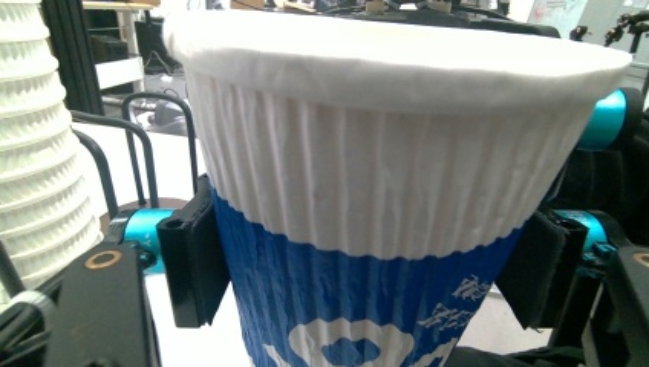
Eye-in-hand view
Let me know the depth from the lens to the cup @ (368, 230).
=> ~57 mm.
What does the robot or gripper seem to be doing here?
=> It seems to be gripping a paper cup between its two jaws.
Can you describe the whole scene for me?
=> A ribbed white and blue paper cup sits upright between two black gripper jaws with bright blue fittings. On the left is a tall, white, ridged object that looks like a stack of cups, next to some curved black rods. The background is a bright, cluttered indoor space with pale surfaces and dark equipment.
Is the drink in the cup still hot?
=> Can't tell from the photo.
